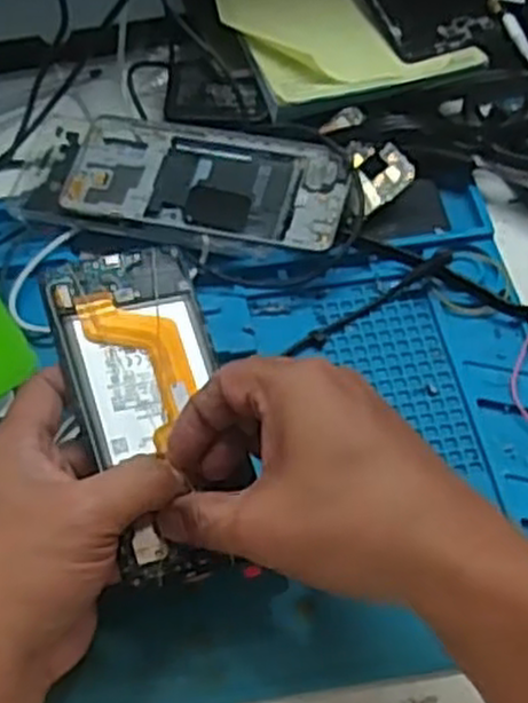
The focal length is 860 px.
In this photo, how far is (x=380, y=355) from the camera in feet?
1.598

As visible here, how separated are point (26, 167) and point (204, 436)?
258mm

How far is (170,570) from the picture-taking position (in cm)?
36.9

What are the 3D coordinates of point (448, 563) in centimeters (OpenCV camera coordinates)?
(6.3, 7.3, 29.2)

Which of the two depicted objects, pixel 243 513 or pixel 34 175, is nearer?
pixel 243 513

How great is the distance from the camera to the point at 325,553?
0.982 feet

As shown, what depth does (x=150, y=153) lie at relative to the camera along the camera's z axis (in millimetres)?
534

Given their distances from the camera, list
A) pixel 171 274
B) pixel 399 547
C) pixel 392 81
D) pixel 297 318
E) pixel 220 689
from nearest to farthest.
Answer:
1. pixel 399 547
2. pixel 220 689
3. pixel 171 274
4. pixel 297 318
5. pixel 392 81

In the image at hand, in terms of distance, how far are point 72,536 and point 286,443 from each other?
0.088 m

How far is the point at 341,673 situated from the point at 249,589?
58 mm

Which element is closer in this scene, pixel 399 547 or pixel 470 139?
pixel 399 547

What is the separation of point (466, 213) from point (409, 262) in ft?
0.193

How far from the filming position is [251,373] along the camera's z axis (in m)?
0.350

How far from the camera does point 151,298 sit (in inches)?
16.60

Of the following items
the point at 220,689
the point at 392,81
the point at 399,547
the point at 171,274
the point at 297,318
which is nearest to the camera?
the point at 399,547

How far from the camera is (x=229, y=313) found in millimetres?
495

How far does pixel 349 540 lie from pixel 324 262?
0.814 ft

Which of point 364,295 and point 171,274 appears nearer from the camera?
point 171,274

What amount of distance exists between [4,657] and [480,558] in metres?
0.178

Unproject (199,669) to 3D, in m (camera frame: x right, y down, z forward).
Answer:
(-0.029, 0.146, 0.382)

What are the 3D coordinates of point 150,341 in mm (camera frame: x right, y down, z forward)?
(-54, -4, 411)

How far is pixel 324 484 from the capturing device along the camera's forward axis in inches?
12.02

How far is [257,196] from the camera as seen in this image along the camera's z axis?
1.734 ft
